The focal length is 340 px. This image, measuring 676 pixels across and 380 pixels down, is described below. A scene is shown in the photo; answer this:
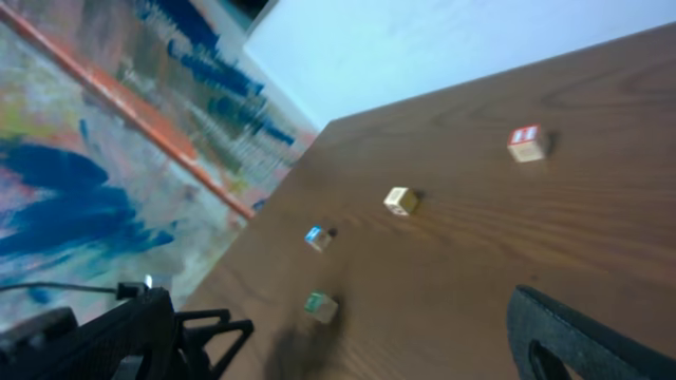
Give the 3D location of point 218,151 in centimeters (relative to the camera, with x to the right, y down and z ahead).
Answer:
(-39.4, -12.5, 115.6)

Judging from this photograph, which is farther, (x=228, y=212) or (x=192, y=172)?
(x=228, y=212)

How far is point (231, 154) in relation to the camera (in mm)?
1187

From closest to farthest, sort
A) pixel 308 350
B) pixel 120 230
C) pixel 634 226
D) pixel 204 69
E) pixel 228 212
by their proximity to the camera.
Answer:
pixel 634 226 → pixel 308 350 → pixel 120 230 → pixel 204 69 → pixel 228 212

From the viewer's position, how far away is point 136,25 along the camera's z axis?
3.278ft

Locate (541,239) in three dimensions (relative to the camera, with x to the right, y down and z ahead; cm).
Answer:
(19.8, 4.9, 32.6)

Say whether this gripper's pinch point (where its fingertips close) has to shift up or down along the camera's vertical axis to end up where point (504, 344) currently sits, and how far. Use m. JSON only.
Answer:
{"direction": "down", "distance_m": 0.097}

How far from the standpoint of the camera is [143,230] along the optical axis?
104.3cm

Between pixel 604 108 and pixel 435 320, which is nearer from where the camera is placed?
pixel 435 320

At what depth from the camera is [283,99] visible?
127.0 centimetres

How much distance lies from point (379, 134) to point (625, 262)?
53.1 cm

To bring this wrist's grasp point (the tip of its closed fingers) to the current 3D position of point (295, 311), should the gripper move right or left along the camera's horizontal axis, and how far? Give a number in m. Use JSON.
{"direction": "left", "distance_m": 0.061}

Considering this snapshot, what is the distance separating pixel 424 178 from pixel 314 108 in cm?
76.9

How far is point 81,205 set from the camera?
0.95 metres

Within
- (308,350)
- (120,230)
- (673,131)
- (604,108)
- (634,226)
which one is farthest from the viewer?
(120,230)

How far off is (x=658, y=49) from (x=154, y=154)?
3.689 ft

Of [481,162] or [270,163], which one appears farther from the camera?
[270,163]

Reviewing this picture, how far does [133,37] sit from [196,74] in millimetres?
194

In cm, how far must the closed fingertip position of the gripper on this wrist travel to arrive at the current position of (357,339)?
34.3

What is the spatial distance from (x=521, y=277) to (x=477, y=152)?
0.690 ft

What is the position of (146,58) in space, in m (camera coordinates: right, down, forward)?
(-0.564, -0.389, 1.018)

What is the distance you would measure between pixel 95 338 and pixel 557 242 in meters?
0.35

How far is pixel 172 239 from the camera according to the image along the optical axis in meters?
1.10

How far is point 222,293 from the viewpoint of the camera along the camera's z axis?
770 mm

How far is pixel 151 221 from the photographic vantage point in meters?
1.05

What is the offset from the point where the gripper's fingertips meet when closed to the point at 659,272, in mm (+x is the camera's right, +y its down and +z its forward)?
(235, 26, 151)

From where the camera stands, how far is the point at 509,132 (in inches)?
18.03
